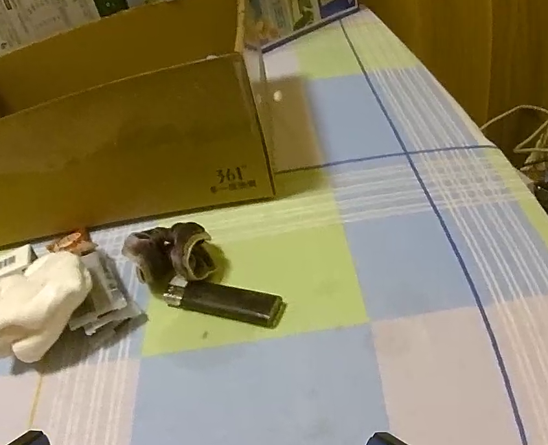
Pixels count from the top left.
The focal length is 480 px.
How far does the spot at pixel (449, 296) lie from the point of view of this shot? (Unit: cm) A rough figure will do. Leave out the unit. Answer: 30
Based on this photo, what's the distance between the spot at pixel (402, 0) and the spot at pixel (458, 123)? (Unit: cm) A rough figure will do. Leave out the unit. Answer: 44
Which is closer: the spot at pixel (458, 123), the spot at pixel (517, 327)? Answer: spot at pixel (517, 327)
Give me the range from the camera to the spot at pixel (37, 337). (Unit: cm) A rough figure will do. Leave out the unit. Answer: 29
